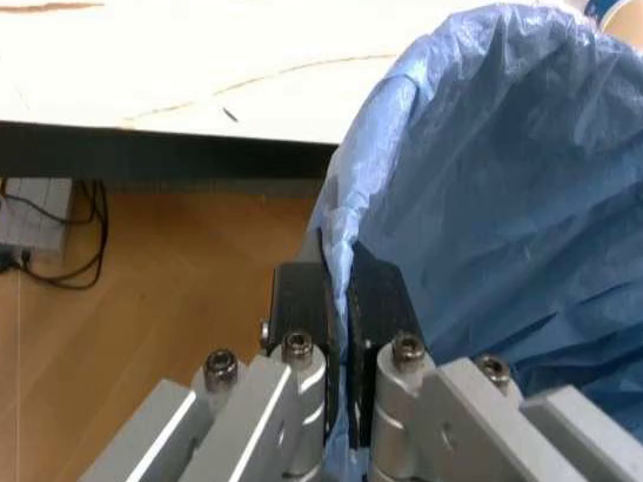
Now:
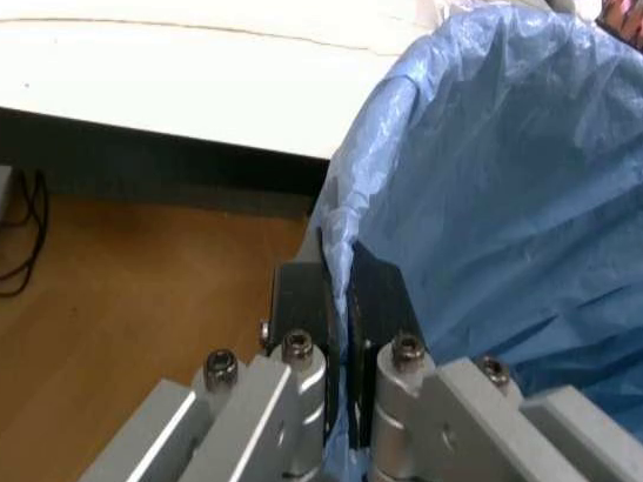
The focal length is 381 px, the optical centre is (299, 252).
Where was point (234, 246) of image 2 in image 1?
[276, 229]
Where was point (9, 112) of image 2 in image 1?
[296, 142]
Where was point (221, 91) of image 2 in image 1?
hidden
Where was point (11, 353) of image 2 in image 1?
[94, 340]
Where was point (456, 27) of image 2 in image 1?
moved
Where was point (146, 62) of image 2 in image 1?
[352, 94]
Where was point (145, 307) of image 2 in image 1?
[204, 291]
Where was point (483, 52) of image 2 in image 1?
moved
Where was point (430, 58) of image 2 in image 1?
moved
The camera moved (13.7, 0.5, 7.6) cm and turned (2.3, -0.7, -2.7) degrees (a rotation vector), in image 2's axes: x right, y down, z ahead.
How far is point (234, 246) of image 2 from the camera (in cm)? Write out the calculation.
In image 1: (276, 229)
Lens distortion: small
Corrected for the turn = (276, 229) rotated by (-2.3, 0.7, 2.7) degrees = (281, 243)
Parallax in x = 281 - 234 = 47 px
Pixels from centre = 281 - 299 = -18 px
Depth = (focal length * move right - pixels from centre * move ahead) / parallax = (381 * 13.7 - (-18) * 7.6) / 47 = (5219.7 - (-136.8)) / 47 = 5356.5 / 47 = 114.0 cm
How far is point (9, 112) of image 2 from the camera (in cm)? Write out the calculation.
In image 1: (296, 142)
Lens distortion: small, but non-square pixels can throw off triangulation
Estimated depth ~ 17.3 cm
